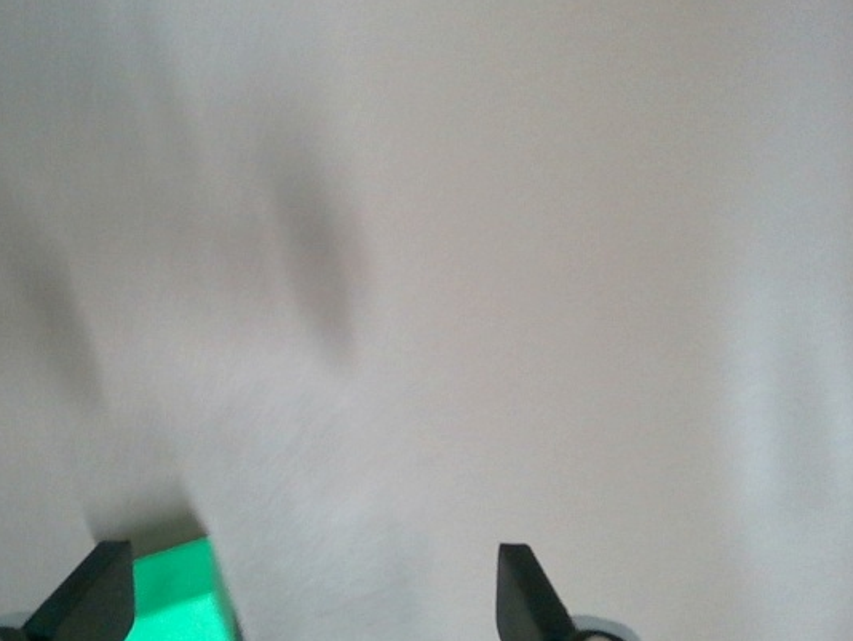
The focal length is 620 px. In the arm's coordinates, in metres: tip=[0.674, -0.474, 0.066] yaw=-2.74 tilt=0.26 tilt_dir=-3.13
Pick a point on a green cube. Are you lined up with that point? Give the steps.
Green cube: pixel (176, 622)
Spot straight below the gripper: (283, 481)
Gap right in the image ≈ -0.041 m
Gap up in the image ≈ -0.032 m
Image right, in the arm's axes = (cos(yaw), sin(yaw)) = (cos(-2.74), sin(-2.74)) = (-0.920, -0.391)
Image up, in the arm's axes = (-sin(yaw), cos(yaw)) = (0.391, -0.920)
Move = gap right × image right + gap up × image up = -0.041 × (-0.920, -0.391) + (-0.032) × (0.391, -0.920) = (0.025, 0.045) m
Target = tip + move = (0.674, -0.474) + (0.025, 0.045) = (0.699, -0.429) m
Distance to move = √(0.025² + 0.045²) = 0.051 m
Lined up (within 0.02 m)? 0.051 ≥ 0.02, so no
